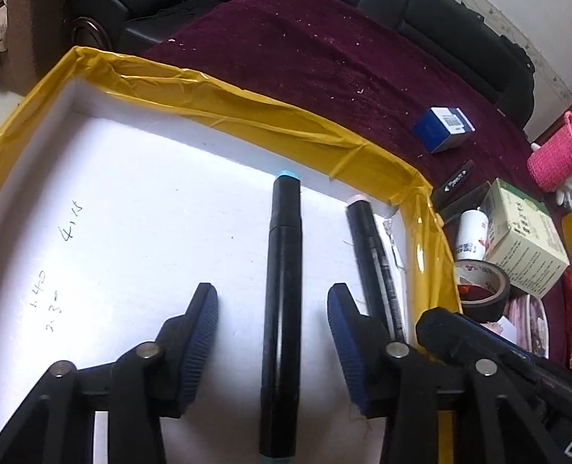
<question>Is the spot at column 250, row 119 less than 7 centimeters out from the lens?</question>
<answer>No.</answer>
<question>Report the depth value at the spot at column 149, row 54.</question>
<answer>19.2 centimeters.</answer>
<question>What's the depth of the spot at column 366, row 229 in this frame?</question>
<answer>17.4 centimeters.</answer>
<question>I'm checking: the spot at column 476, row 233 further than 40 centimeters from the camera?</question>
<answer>No.</answer>
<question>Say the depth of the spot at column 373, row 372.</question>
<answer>7.3 centimeters.</answer>
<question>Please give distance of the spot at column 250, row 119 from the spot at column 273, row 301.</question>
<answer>9.1 centimeters.</answer>
